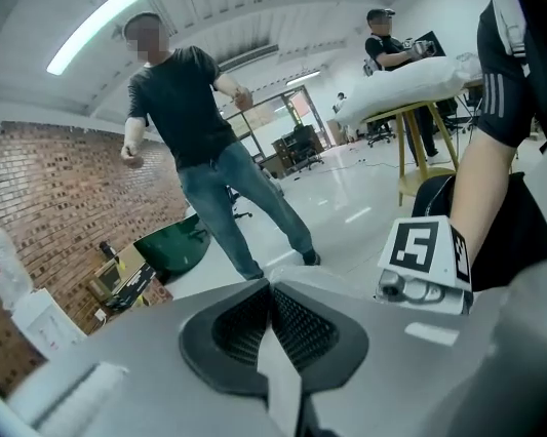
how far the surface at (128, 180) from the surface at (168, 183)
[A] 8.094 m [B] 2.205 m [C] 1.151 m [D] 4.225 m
[C] 1.151 m

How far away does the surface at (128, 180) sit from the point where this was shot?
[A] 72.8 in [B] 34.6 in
[A] 72.8 in

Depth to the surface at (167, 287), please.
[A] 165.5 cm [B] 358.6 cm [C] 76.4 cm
[A] 165.5 cm

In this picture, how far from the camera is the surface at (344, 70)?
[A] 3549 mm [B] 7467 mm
[A] 3549 mm

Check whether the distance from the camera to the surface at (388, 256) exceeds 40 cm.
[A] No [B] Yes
[A] No

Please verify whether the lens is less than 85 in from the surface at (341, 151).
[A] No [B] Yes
[A] No

